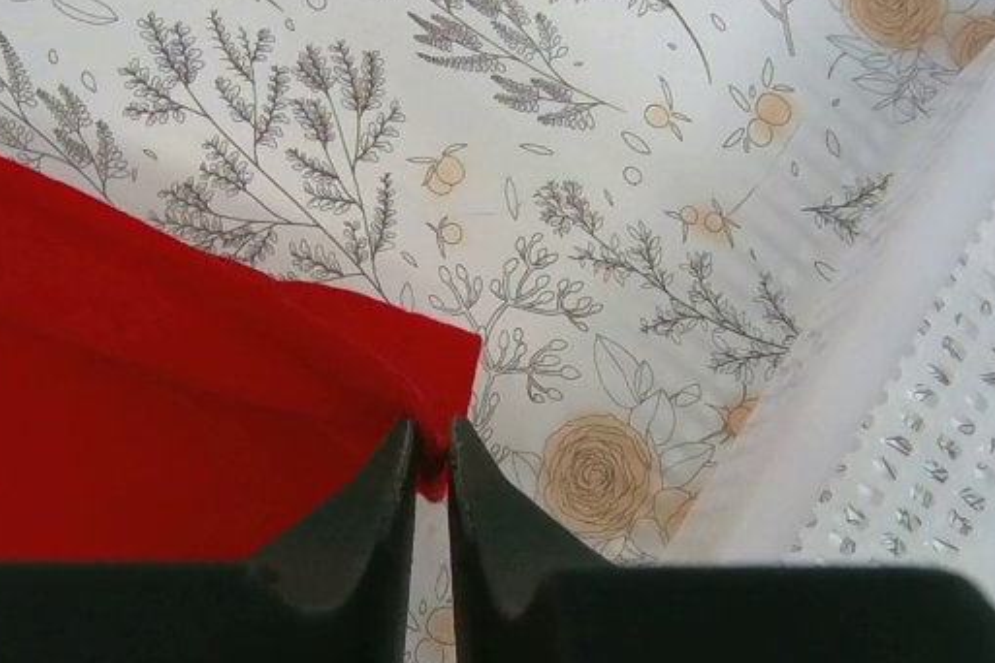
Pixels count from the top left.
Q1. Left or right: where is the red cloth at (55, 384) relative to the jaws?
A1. left

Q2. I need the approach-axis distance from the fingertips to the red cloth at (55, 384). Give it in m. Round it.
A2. 0.05

